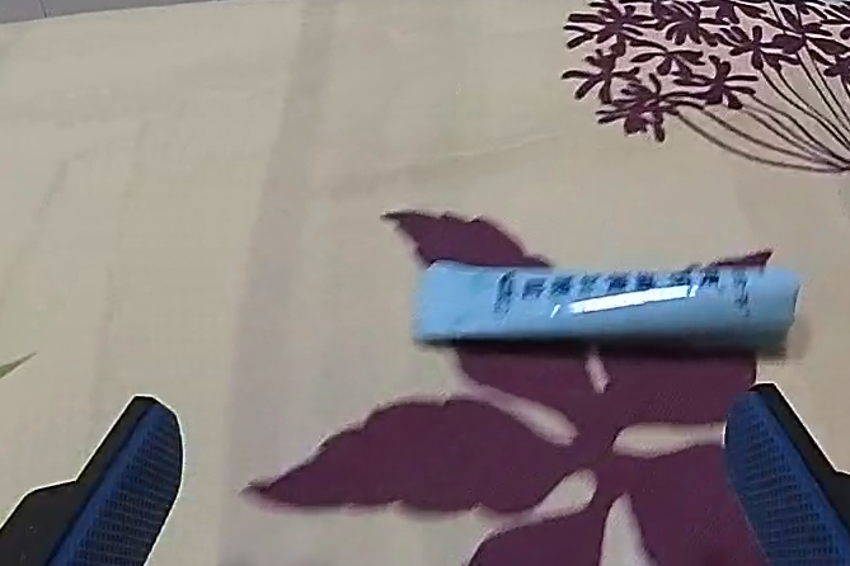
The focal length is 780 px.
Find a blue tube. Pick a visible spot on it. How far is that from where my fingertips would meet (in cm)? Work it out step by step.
Where the fingertips would meet: pixel (450, 402), depth ≈ 13.1 cm
Blue tube: pixel (741, 307), depth ≈ 16.2 cm
Ahead = object depth − fingertip depth = 16.2 − 13.1 = 3.1 cm
Right of the fingertips ≈ 6.4 cm
Down from the fingertips ≈ -1.1 cm
Total distance = √(ahead² + right² + down²) = √(3.1² + 6.4² + (-1.1)²) = 7.2 cm
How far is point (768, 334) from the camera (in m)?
0.16
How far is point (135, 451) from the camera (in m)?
0.10
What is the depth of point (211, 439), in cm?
15.8
